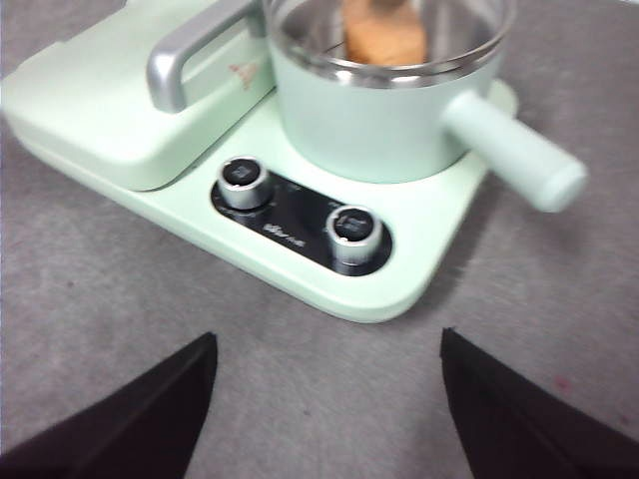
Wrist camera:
Which is nearer in depth, point (192, 165) or point (164, 456)?
[A] point (164, 456)
[B] point (192, 165)
A
How long would a straight line from point (66, 364) to point (164, 456) be?
[A] 2.9 inches
[B] 9.9 inches
[C] 5.4 inches
[D] 18.4 inches
B
Range to point (66, 364)?
[A] 11.8 inches
[B] 36.0 inches
[C] 17.1 inches
[D] 24.8 inches
A
